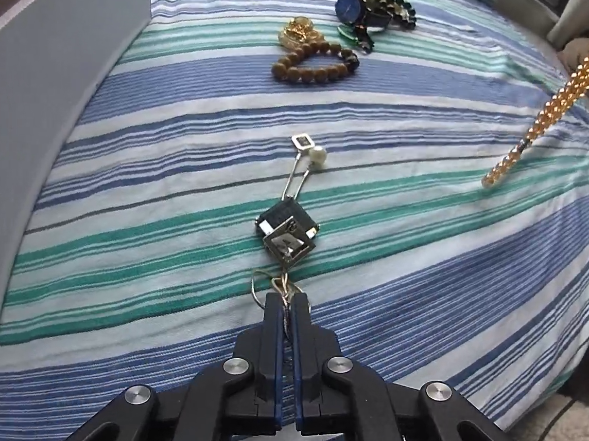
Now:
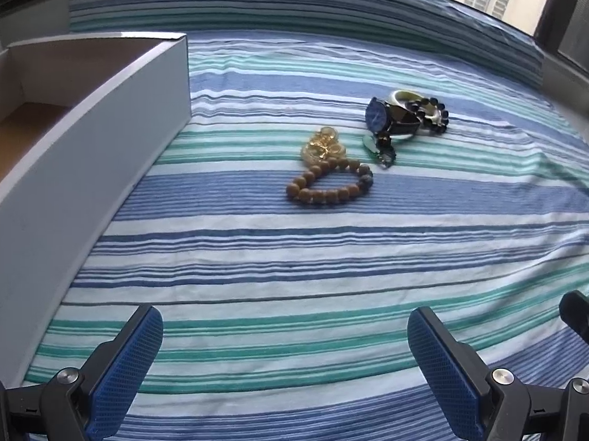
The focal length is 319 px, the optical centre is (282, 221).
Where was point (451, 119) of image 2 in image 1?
[417, 18]
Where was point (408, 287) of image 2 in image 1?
[417, 159]
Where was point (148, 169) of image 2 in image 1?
[111, 69]
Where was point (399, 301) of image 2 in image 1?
[413, 173]
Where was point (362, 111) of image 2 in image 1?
[331, 7]
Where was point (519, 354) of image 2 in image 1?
[530, 229]
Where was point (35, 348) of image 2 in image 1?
[2, 299]
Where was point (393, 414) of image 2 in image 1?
[437, 290]
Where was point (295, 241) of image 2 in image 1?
[293, 118]
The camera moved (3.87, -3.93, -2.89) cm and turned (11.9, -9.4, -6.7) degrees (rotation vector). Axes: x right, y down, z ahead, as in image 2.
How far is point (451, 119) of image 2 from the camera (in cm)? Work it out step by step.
Match in image 1: (417, 18)
Lens distortion: too large to triangulate
Depth by eye: about 40.9 cm
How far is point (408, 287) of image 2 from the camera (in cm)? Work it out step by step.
Match in image 1: (417, 159)
Lens distortion: too large to triangulate
Depth by eye: about 23.1 cm
